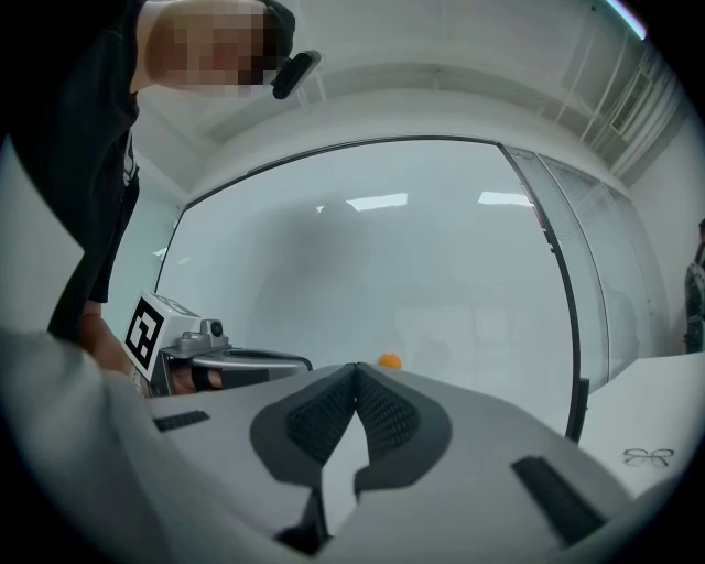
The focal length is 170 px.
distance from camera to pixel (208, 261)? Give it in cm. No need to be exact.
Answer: 36 centimetres
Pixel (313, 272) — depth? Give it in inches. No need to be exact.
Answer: 11 inches
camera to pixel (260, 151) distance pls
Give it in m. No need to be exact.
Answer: 1.15 metres
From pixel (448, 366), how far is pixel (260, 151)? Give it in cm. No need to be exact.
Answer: 187 centimetres
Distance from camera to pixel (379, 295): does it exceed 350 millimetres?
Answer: No
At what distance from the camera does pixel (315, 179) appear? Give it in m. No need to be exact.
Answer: 0.35 metres
